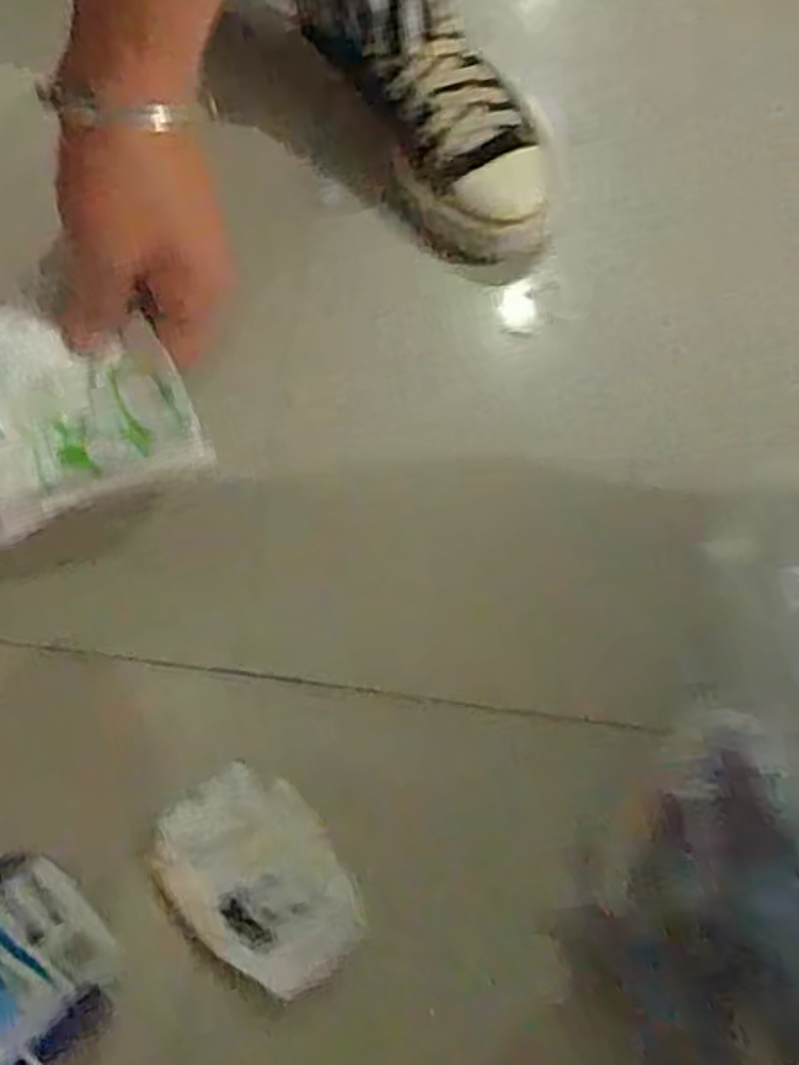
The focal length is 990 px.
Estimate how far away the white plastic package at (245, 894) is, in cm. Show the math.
Endpoints: (191, 790), (332, 974)
Real size: about 12.4 cm
Size in the image = sqrt((332 - 191)^2 + (974 - 790)^2) = 232 px
Distance from the camera = focal length * real size / size in the image = 990 * 12.4 / 232 = 52.9 cm
